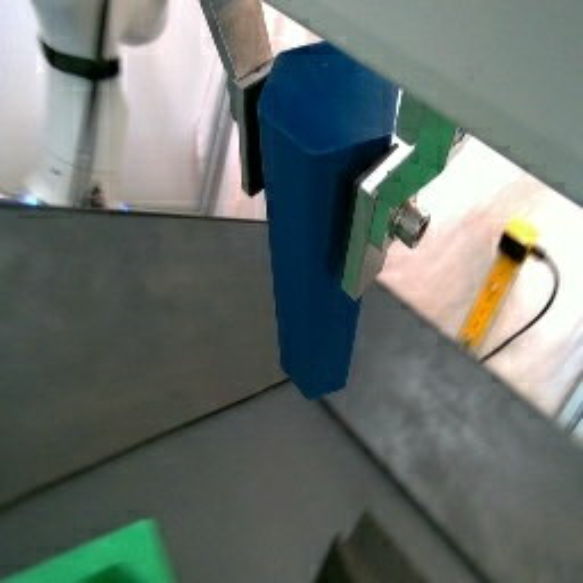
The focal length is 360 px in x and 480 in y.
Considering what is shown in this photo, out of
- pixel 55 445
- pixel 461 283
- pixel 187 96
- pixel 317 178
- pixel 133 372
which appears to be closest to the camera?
pixel 317 178

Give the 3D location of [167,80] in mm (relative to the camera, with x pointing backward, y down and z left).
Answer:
(-938, -423, 310)

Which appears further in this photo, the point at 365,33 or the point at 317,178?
the point at 317,178

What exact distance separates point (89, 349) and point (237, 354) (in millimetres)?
210

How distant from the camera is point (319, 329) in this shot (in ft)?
0.548

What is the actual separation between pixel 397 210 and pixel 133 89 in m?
0.942

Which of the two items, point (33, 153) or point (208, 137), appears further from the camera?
point (208, 137)

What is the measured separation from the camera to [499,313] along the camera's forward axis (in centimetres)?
64.3

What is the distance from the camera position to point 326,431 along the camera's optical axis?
0.569 metres

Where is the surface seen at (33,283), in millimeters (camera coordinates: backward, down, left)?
(-352, -8, 250)

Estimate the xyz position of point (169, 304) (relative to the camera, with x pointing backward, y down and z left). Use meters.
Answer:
(-0.463, 0.010, 0.149)

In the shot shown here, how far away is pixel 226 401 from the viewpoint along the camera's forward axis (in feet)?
1.675

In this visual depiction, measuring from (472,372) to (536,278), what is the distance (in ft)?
0.566

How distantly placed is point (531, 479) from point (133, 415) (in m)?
0.541

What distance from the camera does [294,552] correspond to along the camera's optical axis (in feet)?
1.301

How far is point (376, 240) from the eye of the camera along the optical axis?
0.114 metres

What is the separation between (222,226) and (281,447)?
0.261 meters

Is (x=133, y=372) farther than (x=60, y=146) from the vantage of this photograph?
No

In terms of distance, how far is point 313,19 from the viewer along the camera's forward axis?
80 millimetres

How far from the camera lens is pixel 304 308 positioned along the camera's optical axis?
0.156m

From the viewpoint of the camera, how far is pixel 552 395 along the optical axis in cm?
59.9

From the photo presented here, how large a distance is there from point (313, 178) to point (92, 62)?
486 mm

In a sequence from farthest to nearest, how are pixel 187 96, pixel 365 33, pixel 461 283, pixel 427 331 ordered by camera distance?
pixel 187 96 → pixel 461 283 → pixel 427 331 → pixel 365 33
